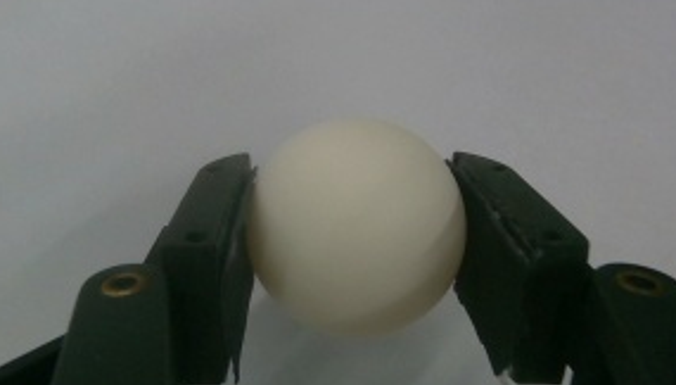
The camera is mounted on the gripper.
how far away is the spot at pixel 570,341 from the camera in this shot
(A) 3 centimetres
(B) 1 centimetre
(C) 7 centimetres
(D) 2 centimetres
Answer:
C
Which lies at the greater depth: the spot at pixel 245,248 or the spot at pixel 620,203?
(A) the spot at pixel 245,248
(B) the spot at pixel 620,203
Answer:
B
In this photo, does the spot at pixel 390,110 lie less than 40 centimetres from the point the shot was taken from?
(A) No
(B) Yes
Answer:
B
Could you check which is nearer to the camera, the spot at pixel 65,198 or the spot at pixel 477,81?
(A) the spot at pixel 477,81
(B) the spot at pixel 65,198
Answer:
B
